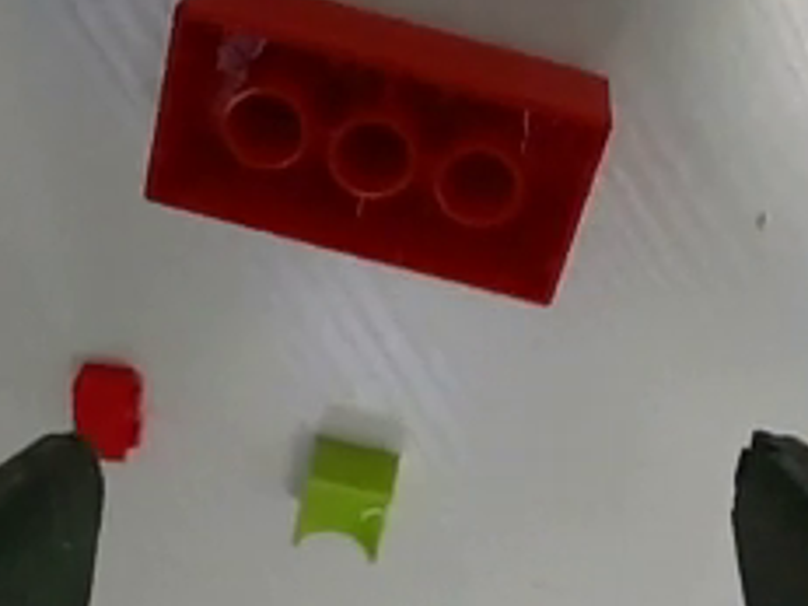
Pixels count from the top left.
Q1. Can you estimate how wide the long red lego at x=337, y=127 actually is? Round it.
A1. about 0.03 m

Q2. Which is at a greater distance from the camera, the red round lego at x=106, y=390 or the long red lego at x=337, y=127?
A2. the red round lego

Q3. What's the real length of the long red lego at x=337, y=127, longest dimension? Round it.
A3. about 0.06 m

